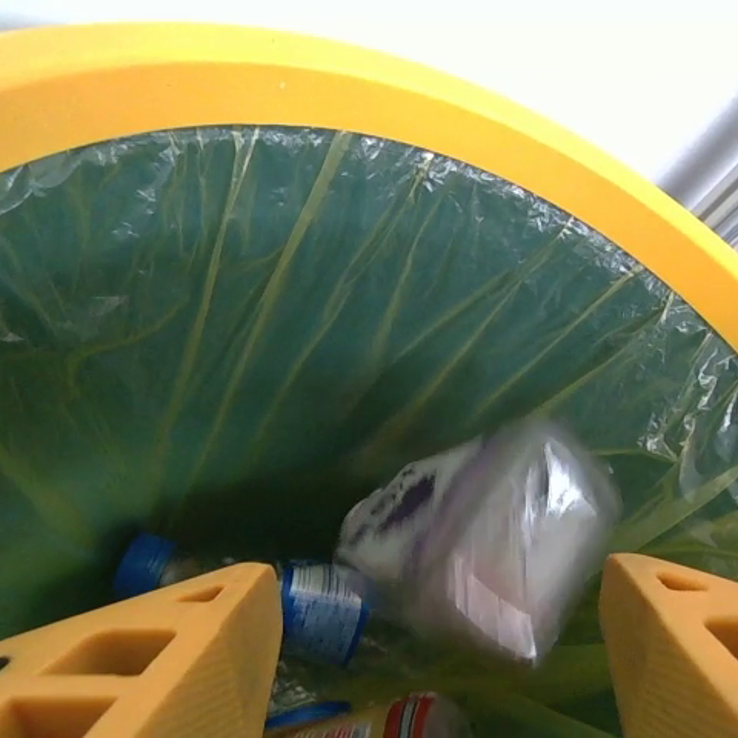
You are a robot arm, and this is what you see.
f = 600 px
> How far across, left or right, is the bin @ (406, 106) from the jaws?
left by 0.8cm
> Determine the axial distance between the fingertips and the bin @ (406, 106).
10.9cm
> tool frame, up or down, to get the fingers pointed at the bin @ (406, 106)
up
